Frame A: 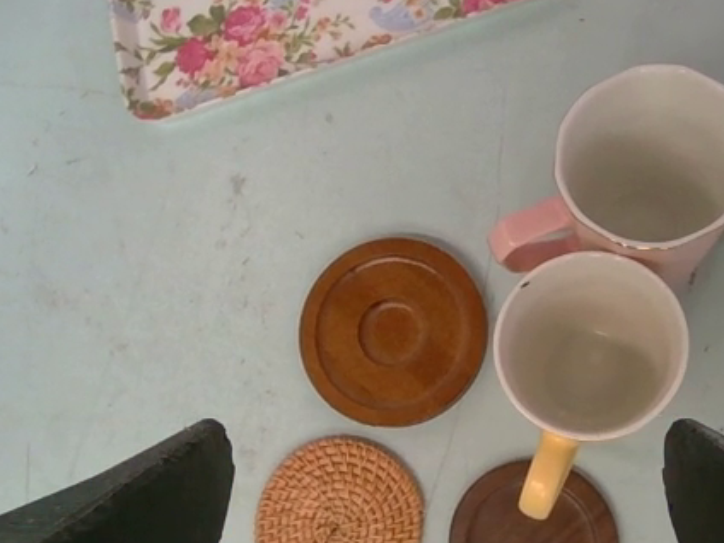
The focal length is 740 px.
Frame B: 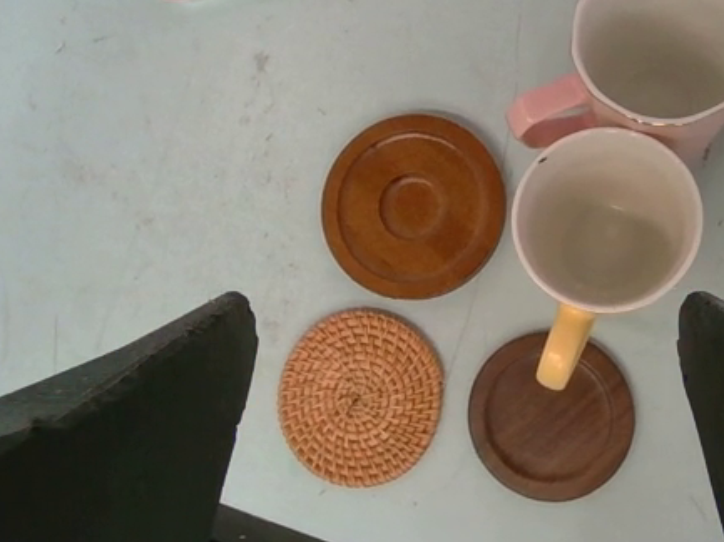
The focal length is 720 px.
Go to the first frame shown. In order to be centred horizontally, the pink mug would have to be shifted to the left.
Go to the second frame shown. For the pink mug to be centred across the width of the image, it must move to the left.
